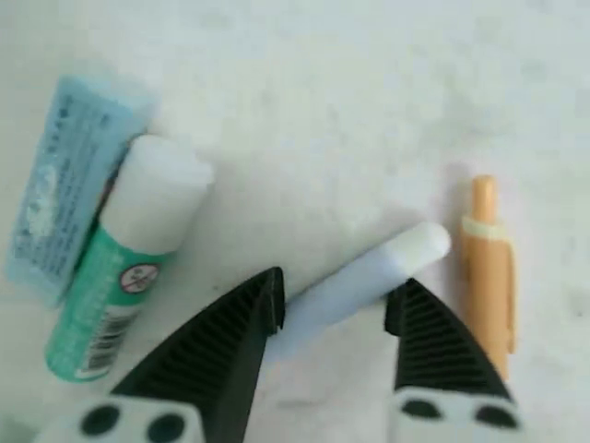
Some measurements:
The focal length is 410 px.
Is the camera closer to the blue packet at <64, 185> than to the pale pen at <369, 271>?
Yes
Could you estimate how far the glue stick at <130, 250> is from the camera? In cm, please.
9.6 centimetres
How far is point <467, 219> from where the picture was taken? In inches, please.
4.2 inches
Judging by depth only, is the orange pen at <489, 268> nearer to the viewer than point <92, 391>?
Yes
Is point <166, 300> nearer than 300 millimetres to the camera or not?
Yes
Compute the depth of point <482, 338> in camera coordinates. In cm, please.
11.6 centimetres
